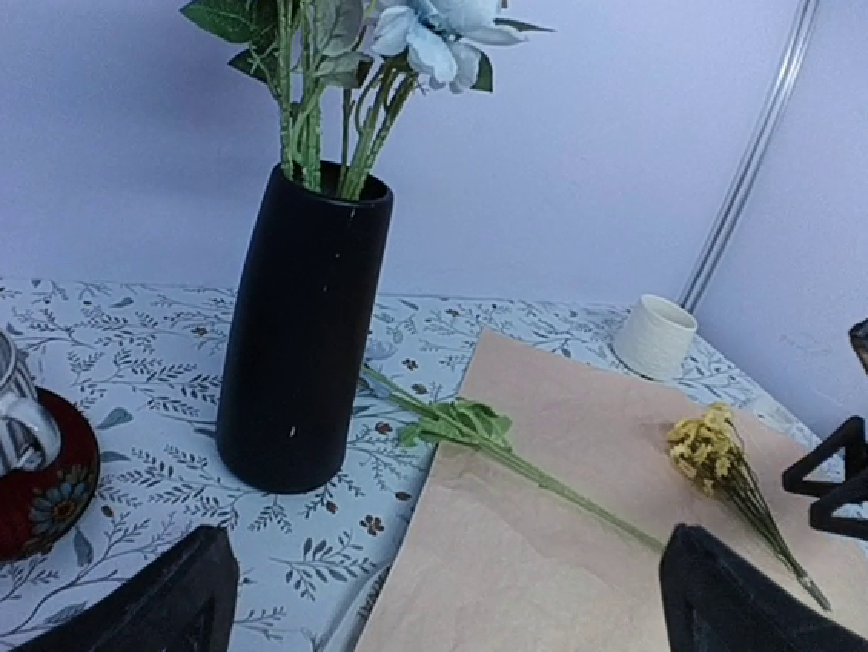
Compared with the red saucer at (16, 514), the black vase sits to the right in the photo.
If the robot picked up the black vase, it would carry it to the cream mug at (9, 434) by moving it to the left in the frame.
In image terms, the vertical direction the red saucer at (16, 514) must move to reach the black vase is up.
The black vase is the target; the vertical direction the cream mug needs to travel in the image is up.
